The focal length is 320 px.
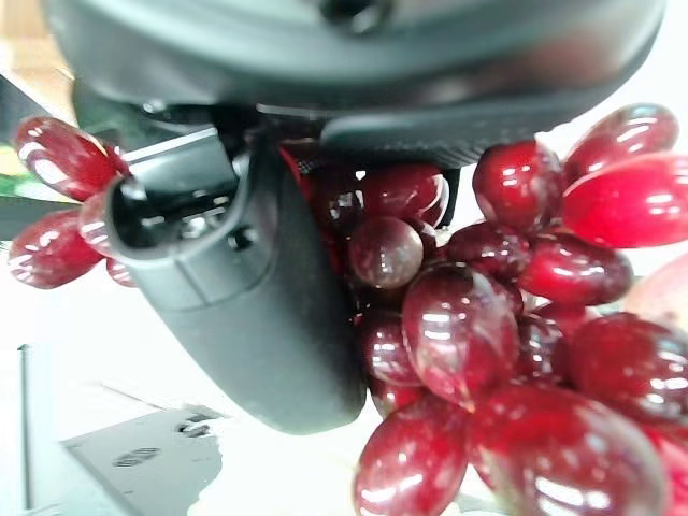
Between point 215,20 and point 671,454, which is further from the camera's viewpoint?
point 671,454

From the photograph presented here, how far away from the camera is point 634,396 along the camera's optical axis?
0.063 meters

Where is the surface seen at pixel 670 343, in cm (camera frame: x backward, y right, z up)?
(-6.4, 6.5, -1.5)

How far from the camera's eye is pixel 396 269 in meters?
0.076

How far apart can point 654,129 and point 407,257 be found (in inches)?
2.61

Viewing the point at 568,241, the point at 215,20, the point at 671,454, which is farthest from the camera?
the point at 568,241

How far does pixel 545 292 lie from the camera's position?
0.085m

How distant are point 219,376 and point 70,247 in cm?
6.2

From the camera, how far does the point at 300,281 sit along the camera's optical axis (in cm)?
6.1

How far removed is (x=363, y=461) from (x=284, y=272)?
0.169ft

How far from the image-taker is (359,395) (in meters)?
0.085

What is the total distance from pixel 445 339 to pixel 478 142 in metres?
0.040

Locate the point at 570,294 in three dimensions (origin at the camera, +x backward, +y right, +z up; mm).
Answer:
(-82, 58, -7)

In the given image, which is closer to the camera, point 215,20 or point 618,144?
point 215,20

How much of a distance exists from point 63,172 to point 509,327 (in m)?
0.119

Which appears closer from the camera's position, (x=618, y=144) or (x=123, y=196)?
(x=123, y=196)

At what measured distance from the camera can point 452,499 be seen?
0.073 metres

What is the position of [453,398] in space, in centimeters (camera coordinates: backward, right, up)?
(-6.7, 2.3, -2.7)

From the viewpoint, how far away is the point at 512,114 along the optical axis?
0.053 metres

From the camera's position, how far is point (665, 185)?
0.063 meters

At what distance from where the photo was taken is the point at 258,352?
0.063 metres

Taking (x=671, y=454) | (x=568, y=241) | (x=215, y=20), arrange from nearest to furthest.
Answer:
1. (x=215, y=20)
2. (x=671, y=454)
3. (x=568, y=241)

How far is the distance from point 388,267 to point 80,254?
0.086 m
